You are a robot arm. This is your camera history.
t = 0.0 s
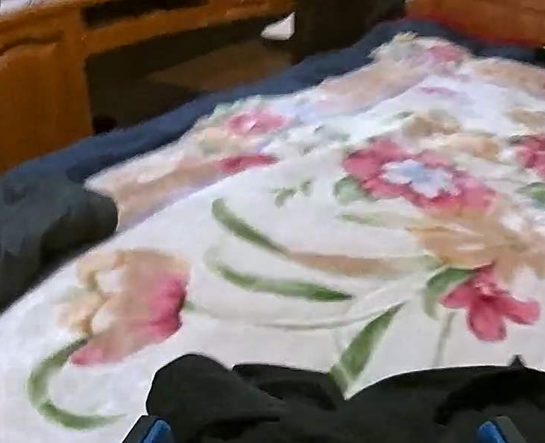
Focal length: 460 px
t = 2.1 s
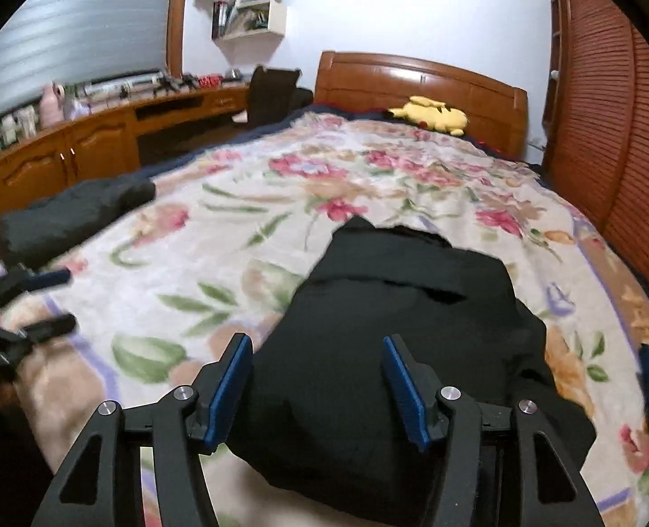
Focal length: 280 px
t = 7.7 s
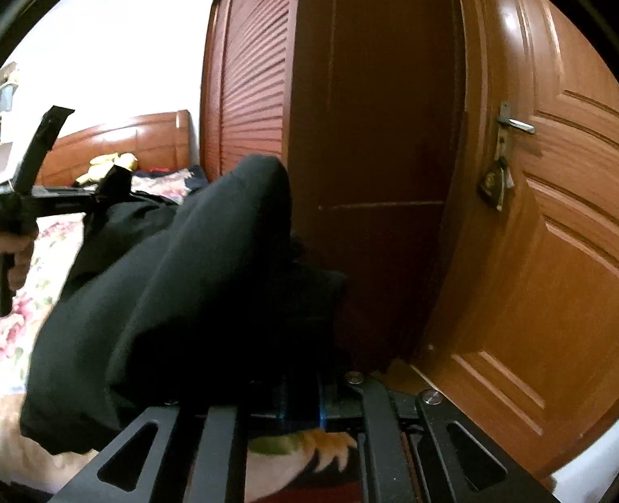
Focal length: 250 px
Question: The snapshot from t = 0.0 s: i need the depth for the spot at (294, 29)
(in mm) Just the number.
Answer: 1238

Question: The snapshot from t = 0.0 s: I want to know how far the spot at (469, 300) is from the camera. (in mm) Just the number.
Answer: 438

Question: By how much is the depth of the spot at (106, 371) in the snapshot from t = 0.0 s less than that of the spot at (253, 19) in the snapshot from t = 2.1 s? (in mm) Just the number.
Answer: 1020

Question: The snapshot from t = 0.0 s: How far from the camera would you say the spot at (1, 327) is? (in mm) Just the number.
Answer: 381

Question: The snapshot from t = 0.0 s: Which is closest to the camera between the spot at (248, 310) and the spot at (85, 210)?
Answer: spot at (248, 310)

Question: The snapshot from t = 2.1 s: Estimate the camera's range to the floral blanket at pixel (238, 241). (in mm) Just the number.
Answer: 369

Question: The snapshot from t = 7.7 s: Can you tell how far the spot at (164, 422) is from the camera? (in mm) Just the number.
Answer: 51

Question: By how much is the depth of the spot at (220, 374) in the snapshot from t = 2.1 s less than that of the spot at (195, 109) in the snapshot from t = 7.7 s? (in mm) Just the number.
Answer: 1552

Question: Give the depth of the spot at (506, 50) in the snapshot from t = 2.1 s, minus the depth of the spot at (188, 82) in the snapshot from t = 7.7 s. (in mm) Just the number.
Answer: -427

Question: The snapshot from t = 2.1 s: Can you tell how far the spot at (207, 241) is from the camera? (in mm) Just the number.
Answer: 360

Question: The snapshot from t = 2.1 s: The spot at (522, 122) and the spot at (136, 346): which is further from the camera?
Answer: spot at (522, 122)

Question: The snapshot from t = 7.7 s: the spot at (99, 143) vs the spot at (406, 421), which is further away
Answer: spot at (99, 143)

